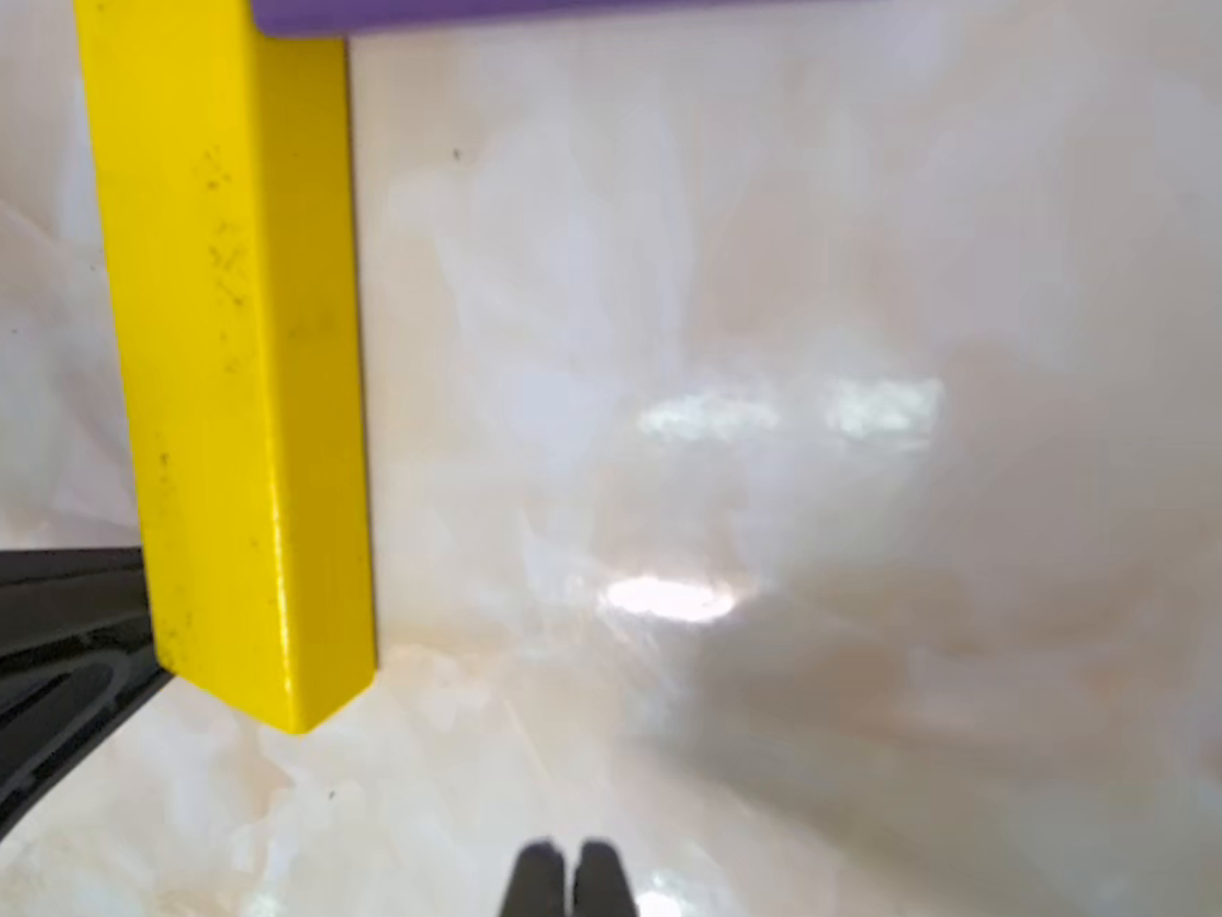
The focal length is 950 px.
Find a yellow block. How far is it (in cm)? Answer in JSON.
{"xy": [214, 104], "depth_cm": 10.0}
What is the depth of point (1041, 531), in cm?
7.9
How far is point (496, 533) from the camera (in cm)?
11.3
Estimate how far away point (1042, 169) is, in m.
0.073
